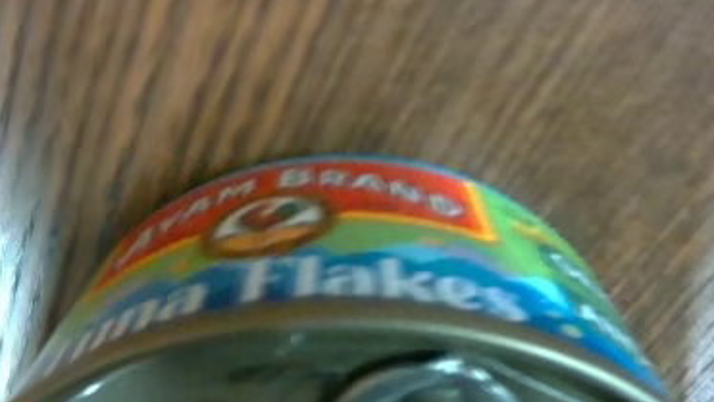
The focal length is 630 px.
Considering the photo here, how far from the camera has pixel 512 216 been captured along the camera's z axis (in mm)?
71

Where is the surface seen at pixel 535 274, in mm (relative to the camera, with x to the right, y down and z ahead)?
(18, 8, 64)

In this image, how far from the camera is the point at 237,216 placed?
0.065 metres

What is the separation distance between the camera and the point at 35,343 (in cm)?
8.3

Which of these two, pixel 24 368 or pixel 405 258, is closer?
pixel 405 258

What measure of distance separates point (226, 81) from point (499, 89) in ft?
0.096

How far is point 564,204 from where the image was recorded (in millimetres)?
74

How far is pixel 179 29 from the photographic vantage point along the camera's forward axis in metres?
0.065

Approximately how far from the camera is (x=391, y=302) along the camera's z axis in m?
0.055

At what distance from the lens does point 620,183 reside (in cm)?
7.3

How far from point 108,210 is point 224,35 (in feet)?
0.084

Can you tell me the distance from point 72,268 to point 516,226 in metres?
0.055

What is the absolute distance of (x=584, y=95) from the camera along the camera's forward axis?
0.225 ft

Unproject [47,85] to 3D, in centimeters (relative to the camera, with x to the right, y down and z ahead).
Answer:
(-3.4, -1.3, 6.8)

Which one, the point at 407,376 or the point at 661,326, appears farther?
the point at 661,326

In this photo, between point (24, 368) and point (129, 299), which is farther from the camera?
point (24, 368)

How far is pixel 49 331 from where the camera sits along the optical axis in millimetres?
82

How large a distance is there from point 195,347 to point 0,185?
0.116 feet

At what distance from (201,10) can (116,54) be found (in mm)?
10

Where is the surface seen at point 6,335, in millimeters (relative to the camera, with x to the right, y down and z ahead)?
(-47, 18, 82)
